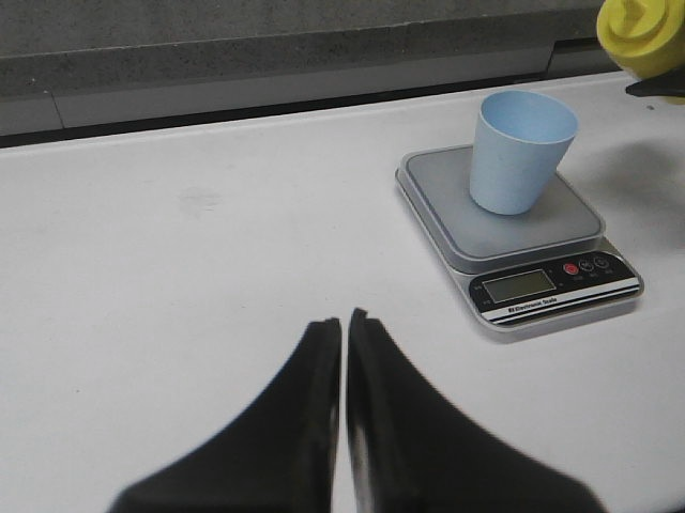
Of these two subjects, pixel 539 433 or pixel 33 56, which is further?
pixel 33 56

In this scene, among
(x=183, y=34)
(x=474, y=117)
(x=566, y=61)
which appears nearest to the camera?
(x=183, y=34)

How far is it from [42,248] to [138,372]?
0.161 metres

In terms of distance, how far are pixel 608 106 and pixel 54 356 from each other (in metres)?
0.653

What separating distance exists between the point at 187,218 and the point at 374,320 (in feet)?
1.278

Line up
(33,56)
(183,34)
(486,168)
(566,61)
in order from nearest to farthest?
(486,168), (33,56), (183,34), (566,61)

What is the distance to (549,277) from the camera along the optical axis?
421mm

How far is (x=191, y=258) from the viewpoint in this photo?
1.466 ft

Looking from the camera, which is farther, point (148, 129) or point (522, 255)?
point (148, 129)

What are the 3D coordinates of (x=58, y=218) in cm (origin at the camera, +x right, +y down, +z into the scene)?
(-25.5, -1.3, 47.3)

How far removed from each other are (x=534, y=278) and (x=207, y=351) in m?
0.259

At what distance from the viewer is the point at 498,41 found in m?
0.626

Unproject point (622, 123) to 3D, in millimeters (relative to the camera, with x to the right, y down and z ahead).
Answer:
(333, -131, 631)

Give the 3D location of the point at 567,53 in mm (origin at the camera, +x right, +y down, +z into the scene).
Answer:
(294, -235, 693)

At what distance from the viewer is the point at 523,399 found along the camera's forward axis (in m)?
0.366

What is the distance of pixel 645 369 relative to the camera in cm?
38.8

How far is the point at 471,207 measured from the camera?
0.452m

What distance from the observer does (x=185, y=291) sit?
0.420m

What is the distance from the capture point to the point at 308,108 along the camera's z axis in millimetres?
629

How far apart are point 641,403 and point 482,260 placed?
0.477ft

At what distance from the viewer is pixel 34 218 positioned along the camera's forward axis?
1.546 ft

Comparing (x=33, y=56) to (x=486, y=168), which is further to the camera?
(x=33, y=56)

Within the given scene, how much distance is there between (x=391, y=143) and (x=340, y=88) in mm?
100
